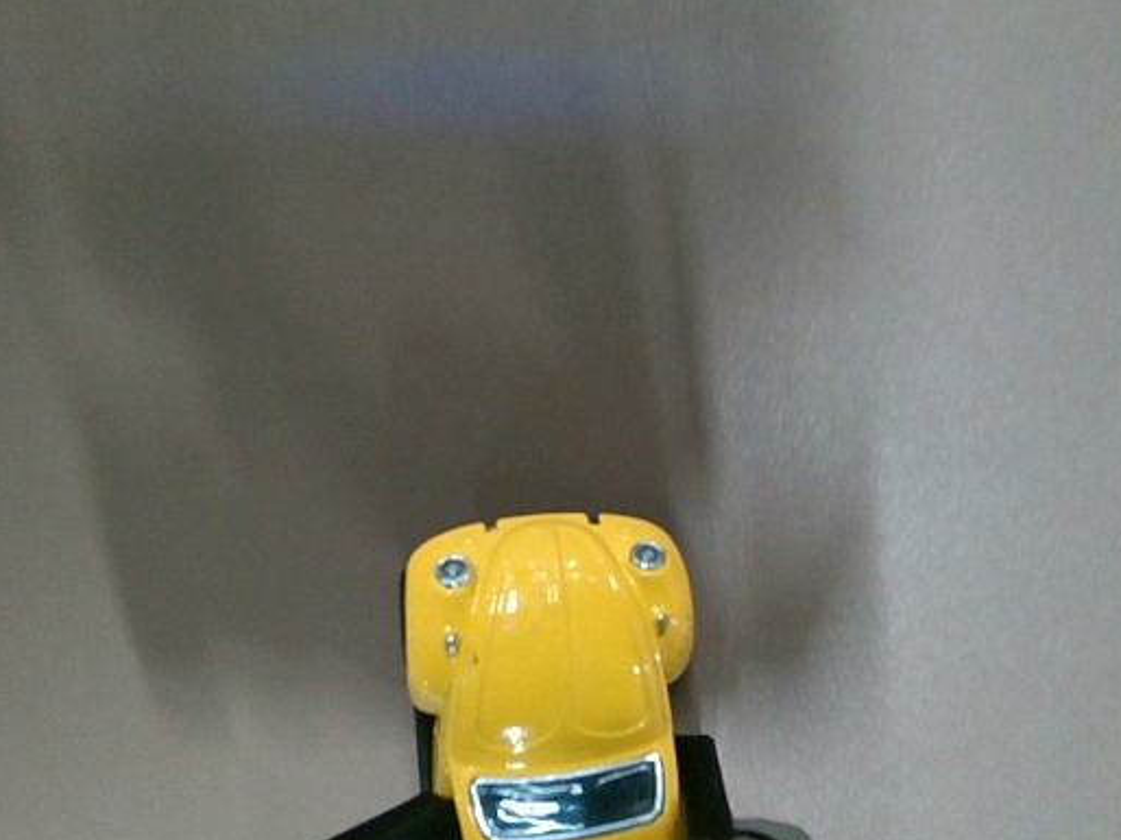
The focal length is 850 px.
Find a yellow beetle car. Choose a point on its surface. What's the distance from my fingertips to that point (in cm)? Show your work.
Where the fingertips would meet: pixel (569, 775), depth ~ 16.4 cm
Yellow beetle car: pixel (548, 622), depth ~ 12.5 cm
Forward = object depth - fingertip depth = 12.5 - 16.4 = -3.9 cm
Right of the fingertips ~ -0.1 cm
Down from the fingertips ~ -3.7 cm
Distance = sqrt(forward**2 + right**2 + down**2) = sqrt((-3.9)**2 + (-0.1)**2 + (-3.7)**2) = 5.4 cm
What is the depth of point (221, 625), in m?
0.16
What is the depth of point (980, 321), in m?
0.14
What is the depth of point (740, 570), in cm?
15.8
